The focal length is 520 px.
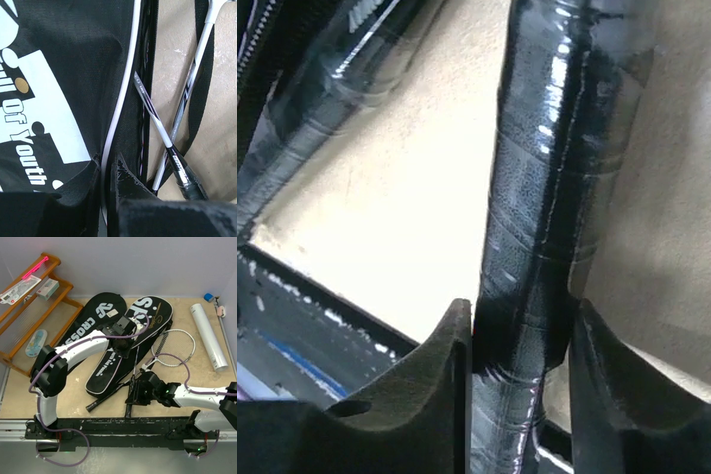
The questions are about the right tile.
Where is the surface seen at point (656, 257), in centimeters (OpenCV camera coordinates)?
(4.5, 0.5, 12.3)

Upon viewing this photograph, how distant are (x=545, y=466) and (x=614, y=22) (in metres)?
0.17

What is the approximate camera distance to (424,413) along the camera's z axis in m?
0.07

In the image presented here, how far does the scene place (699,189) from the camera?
108mm

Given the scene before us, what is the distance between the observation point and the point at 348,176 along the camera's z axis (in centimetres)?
20.2

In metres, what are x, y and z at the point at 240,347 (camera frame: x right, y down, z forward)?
(-0.167, 0.080, 0.389)

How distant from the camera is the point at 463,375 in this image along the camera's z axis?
9.0cm

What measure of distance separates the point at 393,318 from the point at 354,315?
0.105ft

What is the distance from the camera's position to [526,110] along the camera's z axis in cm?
10.2

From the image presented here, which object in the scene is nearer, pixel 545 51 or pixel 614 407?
pixel 614 407

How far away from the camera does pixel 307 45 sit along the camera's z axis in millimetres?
150

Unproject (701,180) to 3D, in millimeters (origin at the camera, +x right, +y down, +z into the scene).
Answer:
(49, -12, 107)

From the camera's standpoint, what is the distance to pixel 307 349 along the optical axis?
0.31m

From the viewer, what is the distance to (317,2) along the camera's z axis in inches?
5.60

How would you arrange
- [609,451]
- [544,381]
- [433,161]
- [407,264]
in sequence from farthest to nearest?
1. [407,264]
2. [433,161]
3. [544,381]
4. [609,451]

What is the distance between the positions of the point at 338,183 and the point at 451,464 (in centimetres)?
14.8

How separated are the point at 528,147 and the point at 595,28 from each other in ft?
0.09

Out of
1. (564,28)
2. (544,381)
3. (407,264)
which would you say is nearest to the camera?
(564,28)

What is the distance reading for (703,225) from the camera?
4.36 inches

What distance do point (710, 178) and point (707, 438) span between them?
0.08m

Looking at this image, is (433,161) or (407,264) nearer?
(433,161)

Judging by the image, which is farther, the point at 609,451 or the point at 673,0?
the point at 673,0

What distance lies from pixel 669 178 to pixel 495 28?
5.5 centimetres
